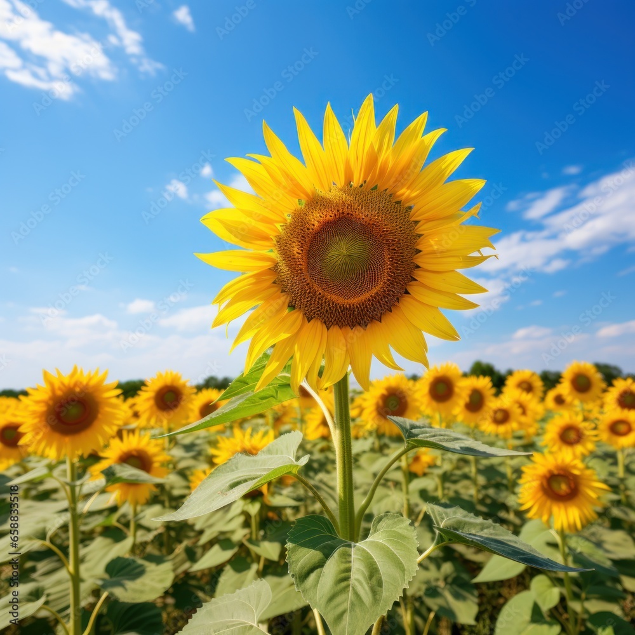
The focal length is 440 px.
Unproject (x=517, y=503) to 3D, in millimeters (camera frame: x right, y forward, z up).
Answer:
(2433, 5312, -2263)

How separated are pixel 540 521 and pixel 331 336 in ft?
13.3

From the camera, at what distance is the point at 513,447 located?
7461 millimetres

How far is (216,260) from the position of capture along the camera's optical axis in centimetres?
190

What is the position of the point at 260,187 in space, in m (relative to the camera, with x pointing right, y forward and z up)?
(-0.25, 1.90, 0.56)

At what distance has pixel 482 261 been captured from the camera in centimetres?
187

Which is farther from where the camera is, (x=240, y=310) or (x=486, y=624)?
(x=486, y=624)

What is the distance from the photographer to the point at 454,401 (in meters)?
6.78

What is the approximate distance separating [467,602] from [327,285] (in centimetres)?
387

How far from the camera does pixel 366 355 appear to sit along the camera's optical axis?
1.94m

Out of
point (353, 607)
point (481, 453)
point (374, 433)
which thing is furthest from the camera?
point (374, 433)

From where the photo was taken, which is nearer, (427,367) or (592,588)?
(427,367)

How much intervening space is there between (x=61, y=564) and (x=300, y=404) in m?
3.32

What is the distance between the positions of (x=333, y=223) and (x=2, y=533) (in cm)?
583

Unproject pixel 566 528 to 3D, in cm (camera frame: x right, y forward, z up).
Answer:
(247, 434, -210)

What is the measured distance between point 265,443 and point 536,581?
2.93 metres

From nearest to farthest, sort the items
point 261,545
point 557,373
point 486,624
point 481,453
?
point 481,453 → point 261,545 → point 486,624 → point 557,373

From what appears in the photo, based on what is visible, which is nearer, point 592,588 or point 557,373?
point 592,588

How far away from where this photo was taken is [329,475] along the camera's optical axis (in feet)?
16.7

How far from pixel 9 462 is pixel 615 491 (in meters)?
8.79

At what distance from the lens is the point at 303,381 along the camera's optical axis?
2096mm

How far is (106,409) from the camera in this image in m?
4.80

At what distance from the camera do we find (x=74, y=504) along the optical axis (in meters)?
3.54
